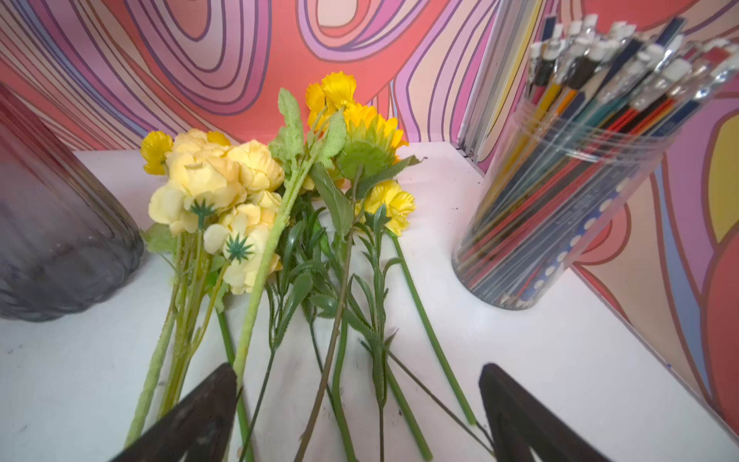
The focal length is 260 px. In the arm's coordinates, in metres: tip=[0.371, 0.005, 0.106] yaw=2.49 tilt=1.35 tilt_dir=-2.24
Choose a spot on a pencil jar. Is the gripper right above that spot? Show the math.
Pencil jar: pixel (568, 200)
Going straight down, the gripper lands at: (346, 448)
Gap right in the picture ≈ 0.130 m
Gap up in the picture ≈ 0.097 m
Picture right, in the arm's axes = (cos(yaw), sin(yaw)) = (cos(2.49), sin(2.49)) = (-0.795, 0.606)
Picture up, in the arm's axes = (-sin(yaw), cos(yaw)) = (-0.606, -0.795)
Move = gap right · picture right + gap up · picture up = 0.130 · (-0.795, 0.606) + 0.097 · (-0.606, -0.795) = (-0.162, 0.002) m
New position = tip + move = (0.371, 0.005) + (-0.162, 0.002) = (0.209, 0.007) m
Length of the move = √((-0.162)² + 0.002²) = 0.162 m
Lined up (within 0.02 m)? 0.162 ≥ 0.02, so no
